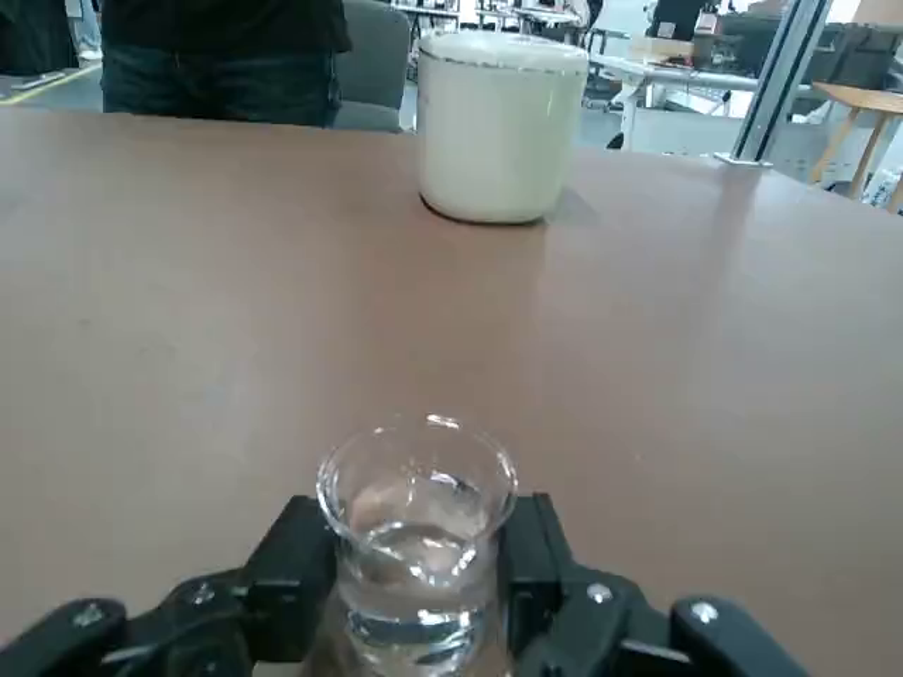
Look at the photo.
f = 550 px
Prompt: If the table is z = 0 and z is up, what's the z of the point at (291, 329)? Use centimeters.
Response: 0.0

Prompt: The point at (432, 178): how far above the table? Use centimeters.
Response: 3.0

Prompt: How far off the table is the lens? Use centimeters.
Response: 16.6

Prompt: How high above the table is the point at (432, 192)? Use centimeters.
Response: 1.8

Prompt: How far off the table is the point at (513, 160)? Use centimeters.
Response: 5.7

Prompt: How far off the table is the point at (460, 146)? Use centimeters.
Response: 6.3

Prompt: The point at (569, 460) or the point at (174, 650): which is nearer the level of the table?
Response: point at (569, 460)

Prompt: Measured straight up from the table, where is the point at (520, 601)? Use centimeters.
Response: 6.4

